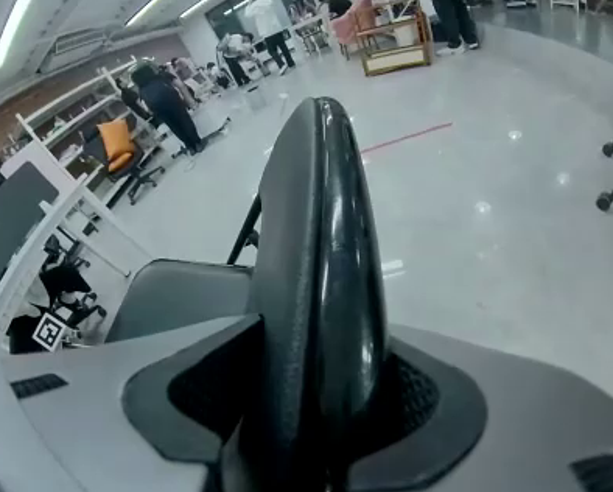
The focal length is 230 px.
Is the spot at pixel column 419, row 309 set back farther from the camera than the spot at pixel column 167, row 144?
no

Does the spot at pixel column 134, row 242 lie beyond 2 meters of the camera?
no

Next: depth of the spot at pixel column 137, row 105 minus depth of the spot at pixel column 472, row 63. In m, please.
approx. 1.75 meters

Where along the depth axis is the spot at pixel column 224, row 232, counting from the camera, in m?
approx. 1.41 meters

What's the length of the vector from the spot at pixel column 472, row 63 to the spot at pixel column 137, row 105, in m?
approx. 5.04 meters

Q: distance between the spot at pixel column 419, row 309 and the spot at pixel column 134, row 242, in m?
approx. 1.50 meters

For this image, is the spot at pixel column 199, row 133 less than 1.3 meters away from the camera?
no

